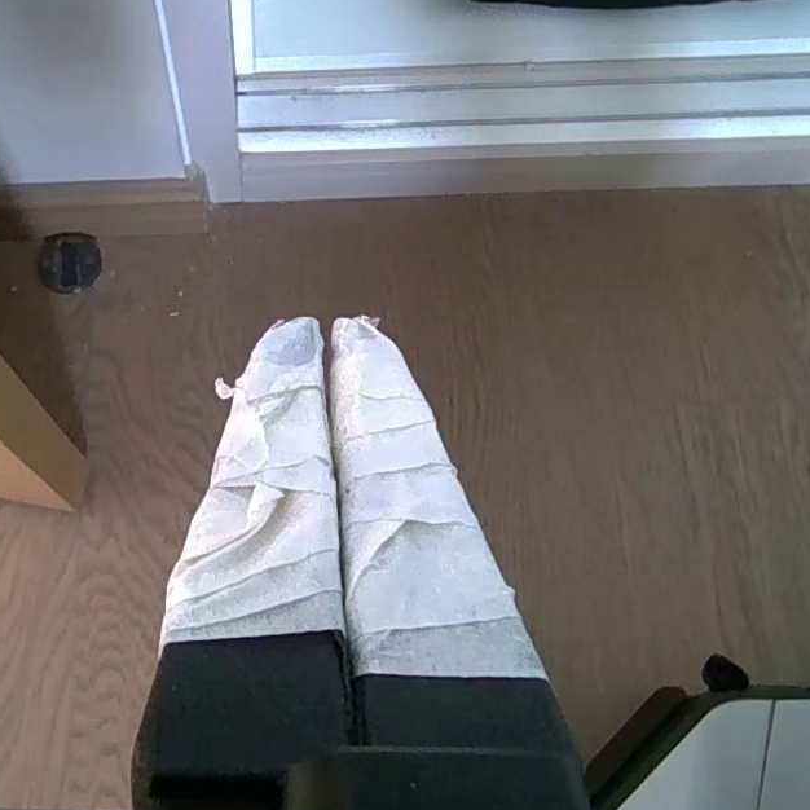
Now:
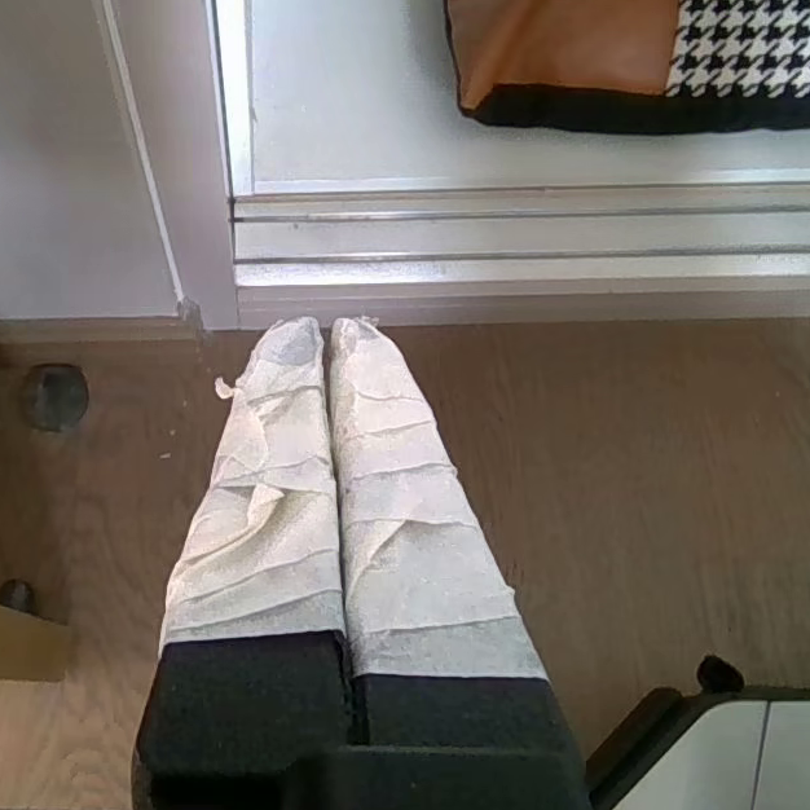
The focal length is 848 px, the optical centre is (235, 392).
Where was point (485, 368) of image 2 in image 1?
[474, 233]
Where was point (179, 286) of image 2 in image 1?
[187, 151]
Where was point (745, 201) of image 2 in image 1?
[715, 70]
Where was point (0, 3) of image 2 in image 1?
out of view
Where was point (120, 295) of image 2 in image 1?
[132, 153]
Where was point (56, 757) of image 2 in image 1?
[75, 580]
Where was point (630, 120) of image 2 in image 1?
out of view
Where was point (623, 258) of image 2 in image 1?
[600, 122]
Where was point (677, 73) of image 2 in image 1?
out of view
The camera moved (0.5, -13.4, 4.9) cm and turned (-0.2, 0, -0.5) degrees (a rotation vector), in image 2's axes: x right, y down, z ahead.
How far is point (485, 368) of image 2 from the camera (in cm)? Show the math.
In image 1: (474, 233)
Lens distortion: small
Without the rotation = (474, 233) rotated by (0.2, 0, 0.5) degrees = (476, 232)
Shift in y = 232 - 368 = -136 px
Pixels from centre = 232 - 392 = -160 px
Depth = (focal length × move down - pixels from centre × move ahead) / shift = (848 × (-13.4) - (-160) × 4.9) / (-136) = (-11363.2 - (-784)) / (-136) = -10579.2 / (-136) = 77.8 cm
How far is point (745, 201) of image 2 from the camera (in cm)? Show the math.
In image 1: (715, 70)
Lens distortion: small
Without the rotation = (715, 70) rotated by (0.2, 0, 0.5) degrees = (718, 71)
Shift in y = 71 - 201 = -130 px
Pixels from centre = 71 - 392 = -321 px
Depth = (focal length × move down - pixels from centre × move ahead) / shift = (848 × (-13.4) - (-321) × 4.9) / (-130) = (-11363.2 - (-1572.9)) / (-130) = -9790.3 / (-130) = 75.3 cm
